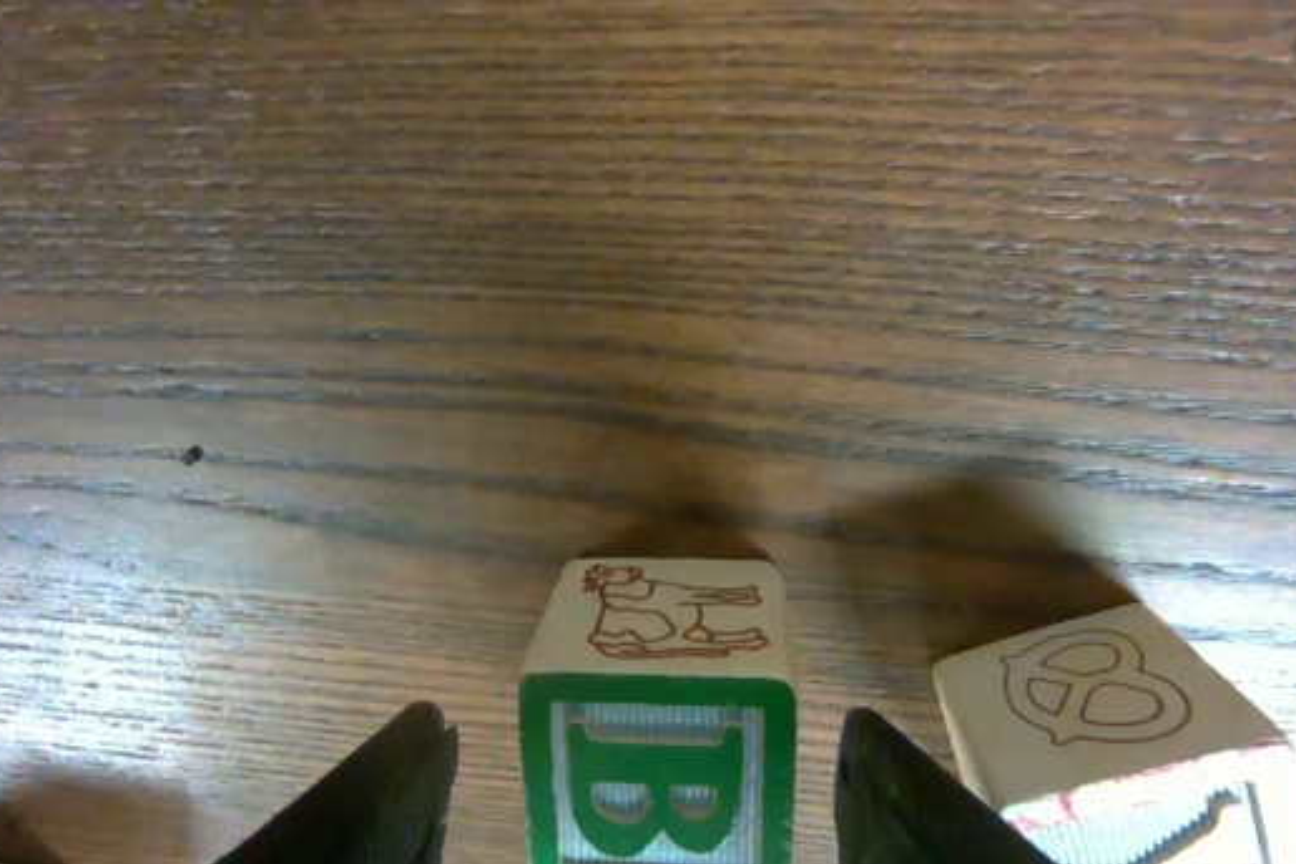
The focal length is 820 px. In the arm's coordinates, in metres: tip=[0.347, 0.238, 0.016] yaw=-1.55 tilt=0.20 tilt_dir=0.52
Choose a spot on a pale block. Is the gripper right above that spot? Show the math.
Pale block: at (1123, 754)
Where the gripper would land: (636, 748)
Error right in the picture ≈ 0.054 m
Error up in the picture ≈ 0.003 m
Picture right, in the arm's axes = (cos(yaw), sin(yaw)) = (cos(-1.55), sin(-1.55)) = (0.021, -1.000)
Picture up, in the arm's axes = (-sin(yaw), cos(yaw)) = (1.000, 0.021)
Move = error right · picture right + error up · picture up = 0.054 · (0.021, -1.000) + 0.003 · (1.000, 0.021) = (0.004, -0.054) m
Goal = tip + move = (0.347, 0.238) + (0.004, -0.054) = (0.351, 0.184) m
Length of the move = √(0.004² + (-0.054)²) = 0.054 m
Lined up (within 0.02 m)? 0.054 ≥ 0.02, so no
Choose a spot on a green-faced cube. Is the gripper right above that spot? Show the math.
Green-faced cube: at (659, 699)
Where the gripper would land: (636, 748)
Error right in the picture ≈ 0.003 m
Error up in the picture ≈ 0.010 m
Picture right, in the arm's axes = (cos(yaw), sin(yaw)) = (cos(-1.55), sin(-1.55)) = (0.021, -1.000)
Picture up, in the arm's axes = (-sin(yaw), cos(yaw)) = (1.000, 0.021)
Move = error right · picture right + error up · picture up = 0.003 · (0.021, -1.000) + 0.010 · (1.000, 0.021) = (0.010, -0.003) m
Goal = tip + move = (0.347, 0.238) + (0.010, -0.003) = (0.357, 0.235) m
Length of the move = √(0.010² + (-0.003)²) = 0.010 m
Lined up (within 0.02 m)? 0.010 < 0.02, so yes
